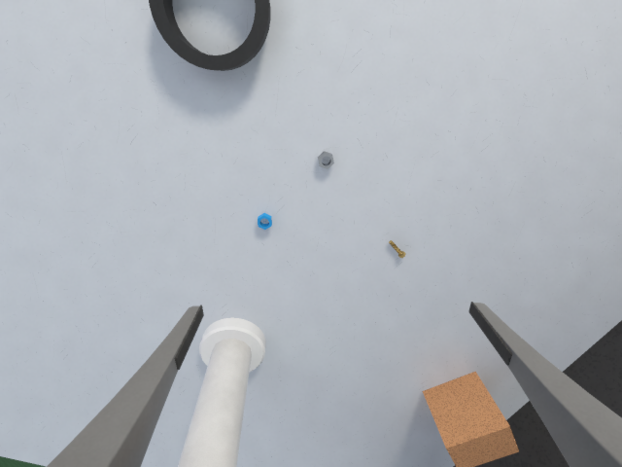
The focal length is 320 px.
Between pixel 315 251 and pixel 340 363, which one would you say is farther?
pixel 340 363

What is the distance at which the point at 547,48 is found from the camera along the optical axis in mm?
322

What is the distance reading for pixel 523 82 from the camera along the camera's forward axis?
1.097 ft

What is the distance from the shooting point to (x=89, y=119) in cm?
32.9

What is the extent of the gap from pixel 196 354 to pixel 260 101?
0.358 m

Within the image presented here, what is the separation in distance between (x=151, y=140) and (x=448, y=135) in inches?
12.51

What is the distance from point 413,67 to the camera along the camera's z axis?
0.323 metres

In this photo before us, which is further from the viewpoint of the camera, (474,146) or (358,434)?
(358,434)

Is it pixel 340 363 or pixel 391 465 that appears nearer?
pixel 340 363

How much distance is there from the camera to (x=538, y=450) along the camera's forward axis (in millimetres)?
508

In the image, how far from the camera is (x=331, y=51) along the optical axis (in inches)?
12.35

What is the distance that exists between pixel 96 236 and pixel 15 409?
352mm

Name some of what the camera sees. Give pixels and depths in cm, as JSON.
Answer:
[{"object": "bolt", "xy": [397, 249], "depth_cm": 40.5}, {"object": "box", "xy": [469, 421], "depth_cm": 45.8}, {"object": "nut", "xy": [328, 164], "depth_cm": 35.4}]

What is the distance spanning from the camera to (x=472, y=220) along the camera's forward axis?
40.0 cm

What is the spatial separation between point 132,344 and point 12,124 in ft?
0.985

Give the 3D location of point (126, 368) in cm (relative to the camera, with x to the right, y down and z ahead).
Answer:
(-26.9, 19.6, 47.4)

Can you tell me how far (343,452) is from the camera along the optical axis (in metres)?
0.588

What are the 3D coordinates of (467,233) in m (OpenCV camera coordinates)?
(0.197, -0.001, 0.407)
